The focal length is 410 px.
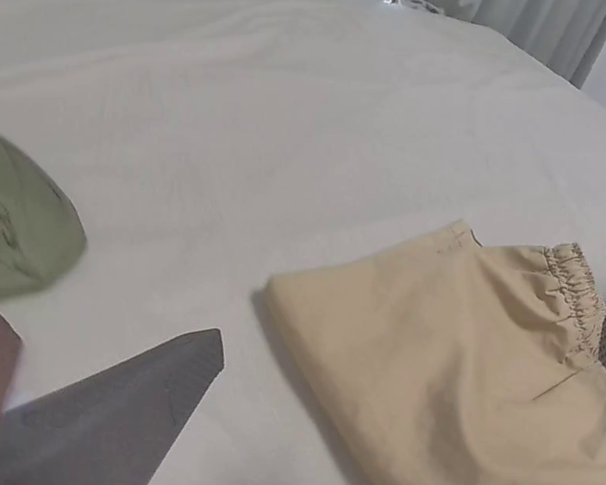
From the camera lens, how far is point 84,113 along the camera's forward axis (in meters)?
0.36

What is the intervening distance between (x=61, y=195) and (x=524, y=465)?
0.32 meters

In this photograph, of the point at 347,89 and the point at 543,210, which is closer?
the point at 543,210

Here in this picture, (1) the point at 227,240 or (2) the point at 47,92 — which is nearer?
(1) the point at 227,240

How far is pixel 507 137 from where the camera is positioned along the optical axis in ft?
1.88

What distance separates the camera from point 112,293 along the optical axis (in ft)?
0.85

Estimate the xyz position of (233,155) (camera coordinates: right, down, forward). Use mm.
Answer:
(-66, -79, 379)

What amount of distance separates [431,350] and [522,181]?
0.35m

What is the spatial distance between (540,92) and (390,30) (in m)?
0.42

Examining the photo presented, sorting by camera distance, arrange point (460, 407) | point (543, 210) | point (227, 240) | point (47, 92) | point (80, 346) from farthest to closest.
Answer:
point (543, 210), point (47, 92), point (227, 240), point (80, 346), point (460, 407)

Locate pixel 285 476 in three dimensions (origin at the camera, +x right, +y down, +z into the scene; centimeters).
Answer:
(-1.4, 12.4, 21.2)

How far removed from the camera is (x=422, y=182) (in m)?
0.42

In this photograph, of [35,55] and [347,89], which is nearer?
[35,55]

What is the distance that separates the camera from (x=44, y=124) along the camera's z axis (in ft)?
1.10

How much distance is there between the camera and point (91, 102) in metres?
0.37

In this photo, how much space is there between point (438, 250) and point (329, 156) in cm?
15.7

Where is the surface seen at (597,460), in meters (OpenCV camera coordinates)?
(0.157, 0.139, 0.191)

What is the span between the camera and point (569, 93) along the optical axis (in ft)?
3.16

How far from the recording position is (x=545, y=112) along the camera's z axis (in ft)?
2.40

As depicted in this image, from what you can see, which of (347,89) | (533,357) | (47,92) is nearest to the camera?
(533,357)

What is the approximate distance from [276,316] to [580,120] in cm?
88.9

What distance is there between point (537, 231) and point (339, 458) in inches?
12.86

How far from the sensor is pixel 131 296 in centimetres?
26.3
